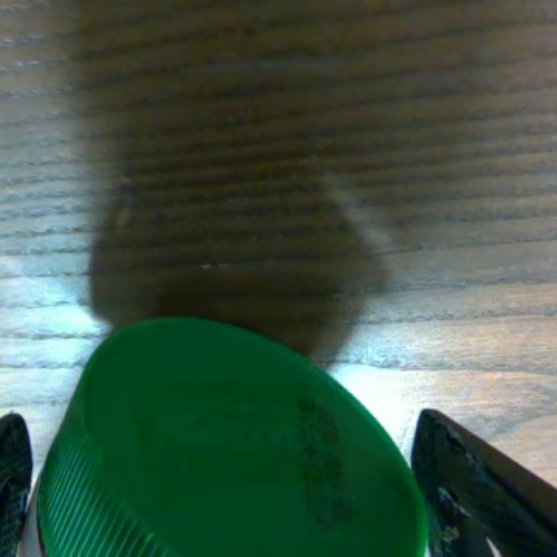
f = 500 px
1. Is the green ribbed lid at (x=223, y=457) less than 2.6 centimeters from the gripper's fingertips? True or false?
True
